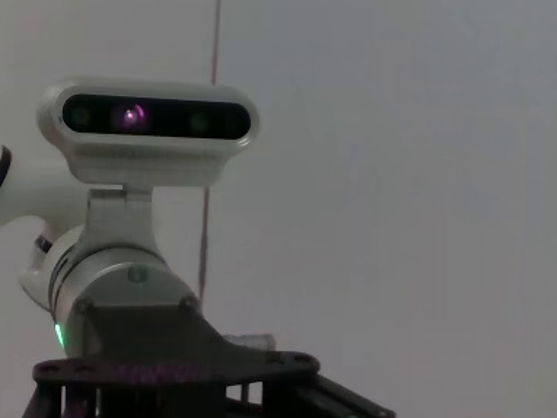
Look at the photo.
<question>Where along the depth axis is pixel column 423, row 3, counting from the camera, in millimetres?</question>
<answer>The depth is 732 millimetres.</answer>
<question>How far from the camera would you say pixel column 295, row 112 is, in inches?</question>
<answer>Roughly 28.6 inches from the viewpoint.</answer>
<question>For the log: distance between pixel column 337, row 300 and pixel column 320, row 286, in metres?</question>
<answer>Approximately 0.020 metres.</answer>
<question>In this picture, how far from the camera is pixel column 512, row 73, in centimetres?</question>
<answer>The depth is 75.3 centimetres.</answer>
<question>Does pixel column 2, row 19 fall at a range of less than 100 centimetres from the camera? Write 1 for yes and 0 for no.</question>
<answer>1</answer>
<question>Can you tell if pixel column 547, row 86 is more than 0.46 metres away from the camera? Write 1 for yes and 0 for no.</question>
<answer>1</answer>
